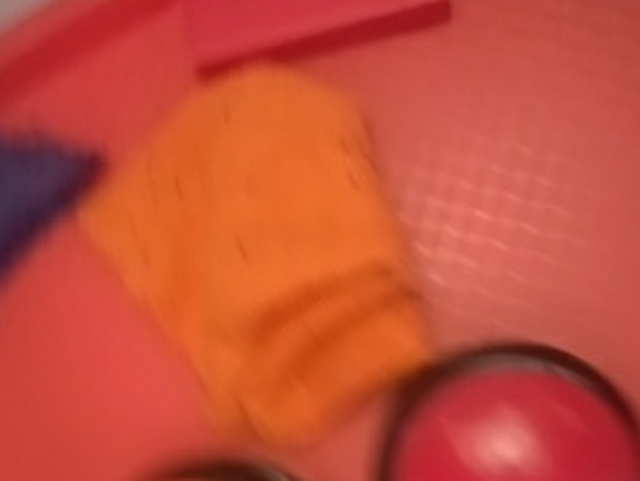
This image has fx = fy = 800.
measured depth of pixel column 501, row 218 ... 275 millimetres
pixel column 175, row 42/pixel column 604, row 274 farther from lens ... Pixel column 175, row 42
pixel column 597, row 221 depth estimate ... 270 millimetres
pixel column 602, row 68 distance to camera ... 280 millimetres
distance from pixel column 604, row 274 to pixel column 158, row 284 ... 155 millimetres
sensor-to-pixel column 547, row 93 distance ... 281 millimetres
sensor-to-pixel column 158, row 284 distance ... 286 millimetres
